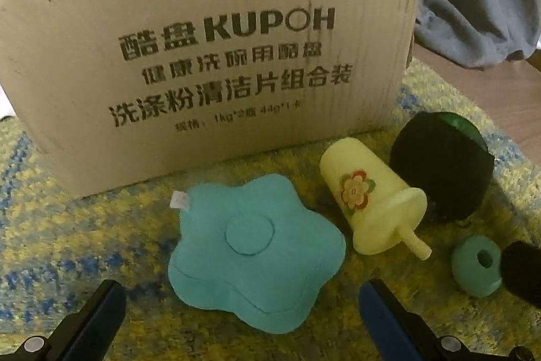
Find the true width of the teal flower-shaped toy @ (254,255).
From the image, the width of the teal flower-shaped toy @ (254,255) is estimated at 0.073 meters.
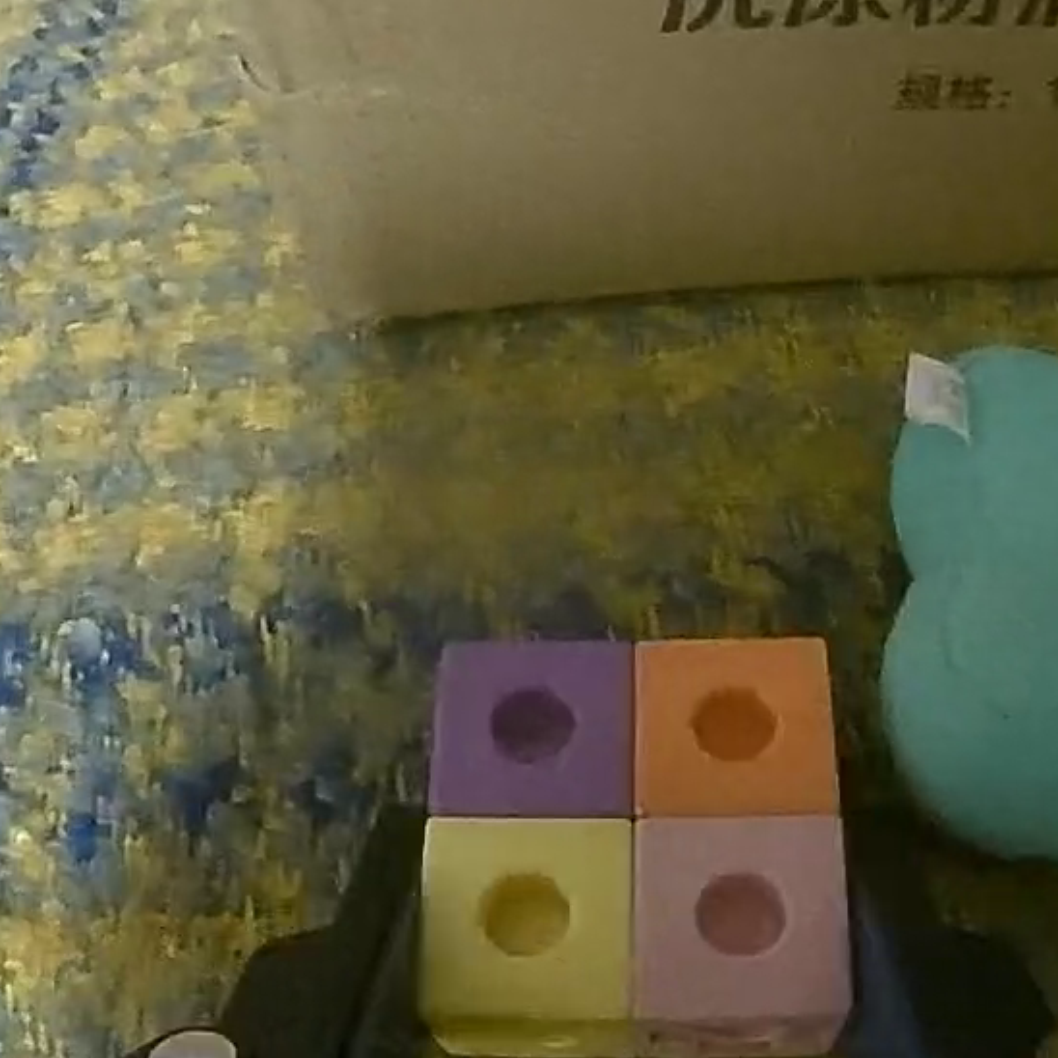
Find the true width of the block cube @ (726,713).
From the image, the width of the block cube @ (726,713) is estimated at 0.019 meters.
